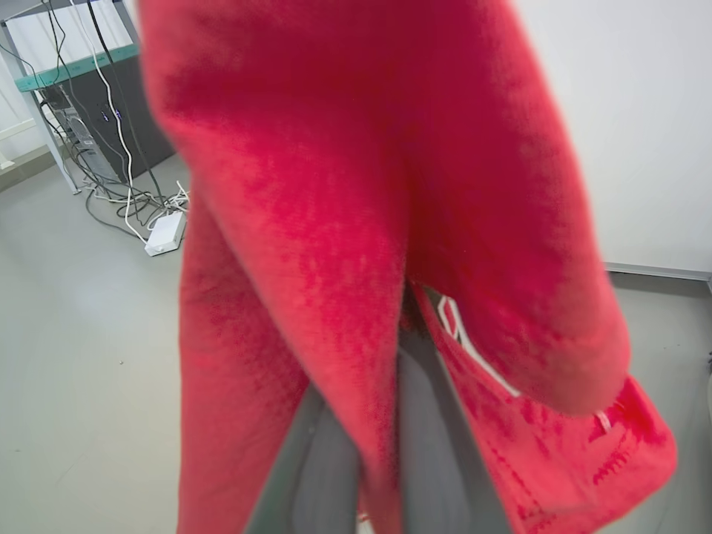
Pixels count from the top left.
Operator: What's the camera depth reading for the spot at (30, 53), in centimeters? Return JSON.
Robot: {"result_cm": 126.3}
Operator: How much distance separates the camera from the spot at (158, 475), in centimeters? Return JSON.
Robot: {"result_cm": 61.1}
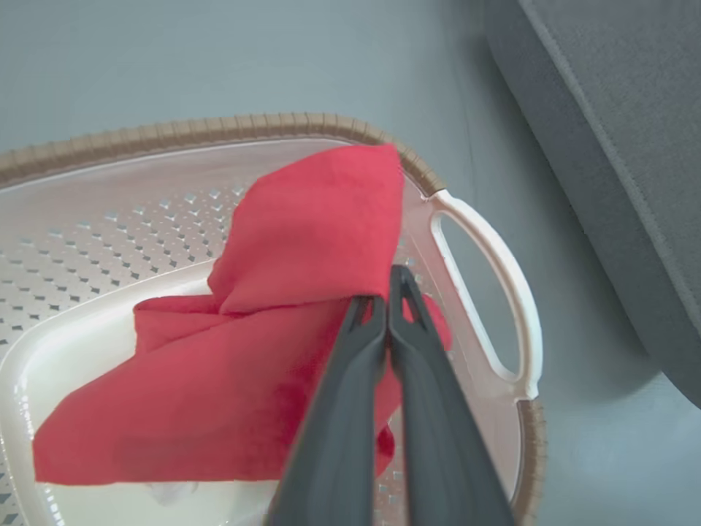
Operator: What's the camera depth reading for the basket at pixel (149, 135), in centimeters? Return JSON.
Robot: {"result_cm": 16.0}
Operator: How much distance separates the camera from the spot at (189, 136), in centimeters? Return JSON.
Robot: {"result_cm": 16.6}
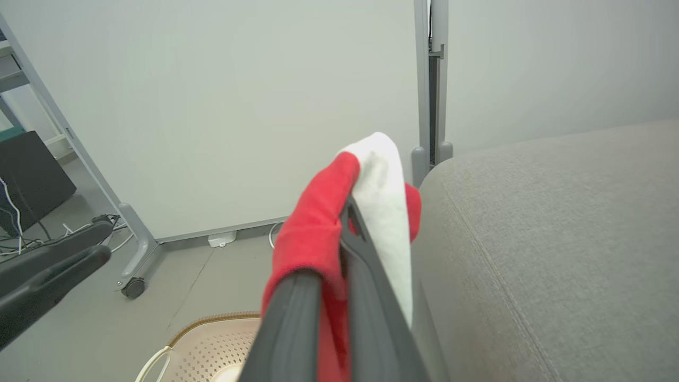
Operator: What's the camera depth reading for the clothing at pixel (316, 228), in centimeters? Return JSON.
Robot: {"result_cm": 7.0}
Operator: How much distance separates the camera from the spot at (545, 188), in centimeters? Return JSON.
Robot: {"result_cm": 31.9}
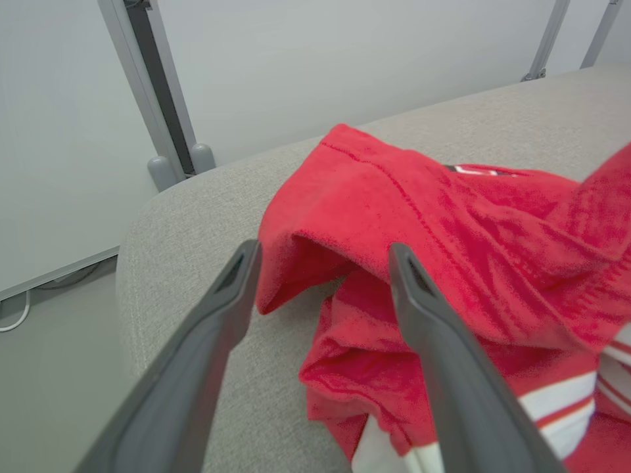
Operator: What's the camera depth reading for the spot at (440, 50), in centimeters? Return JSON.
Robot: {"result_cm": 75.6}
Operator: How much distance separates the camera from the spot at (198, 291), in centimeters? Return JSON.
Robot: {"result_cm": 24.0}
